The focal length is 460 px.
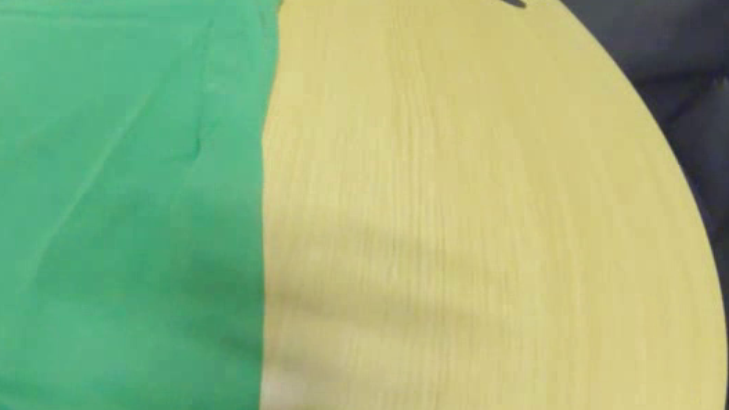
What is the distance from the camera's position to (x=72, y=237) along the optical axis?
5.86 inches

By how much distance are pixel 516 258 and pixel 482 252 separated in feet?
0.075

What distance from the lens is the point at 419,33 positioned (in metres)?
0.343

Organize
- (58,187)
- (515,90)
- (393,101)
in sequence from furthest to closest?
(515,90) → (393,101) → (58,187)

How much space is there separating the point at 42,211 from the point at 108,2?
22.8cm

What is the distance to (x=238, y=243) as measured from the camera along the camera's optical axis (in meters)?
0.174

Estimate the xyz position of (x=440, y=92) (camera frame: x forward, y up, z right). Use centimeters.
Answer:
(29.1, 8.6, 5.7)

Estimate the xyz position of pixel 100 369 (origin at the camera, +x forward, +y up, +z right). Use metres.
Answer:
(0.122, -0.065, -0.088)

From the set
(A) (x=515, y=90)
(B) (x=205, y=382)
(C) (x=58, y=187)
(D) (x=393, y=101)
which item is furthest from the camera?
(A) (x=515, y=90)

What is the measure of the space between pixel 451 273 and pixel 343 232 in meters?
0.055

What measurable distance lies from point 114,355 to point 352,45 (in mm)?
269

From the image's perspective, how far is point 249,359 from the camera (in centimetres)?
14.5

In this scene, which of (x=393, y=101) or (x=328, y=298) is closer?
(x=328, y=298)

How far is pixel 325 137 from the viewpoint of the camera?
0.228 meters

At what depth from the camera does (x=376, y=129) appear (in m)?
0.244

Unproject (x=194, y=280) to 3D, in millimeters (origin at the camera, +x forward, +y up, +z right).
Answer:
(156, -33, -64)

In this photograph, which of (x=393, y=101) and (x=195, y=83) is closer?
(x=195, y=83)

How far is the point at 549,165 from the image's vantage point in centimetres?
28.1

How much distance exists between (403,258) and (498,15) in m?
0.393

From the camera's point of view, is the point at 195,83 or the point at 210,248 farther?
the point at 195,83

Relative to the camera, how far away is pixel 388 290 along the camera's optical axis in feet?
0.601

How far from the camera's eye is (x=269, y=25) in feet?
0.936

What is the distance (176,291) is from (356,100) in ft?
0.539
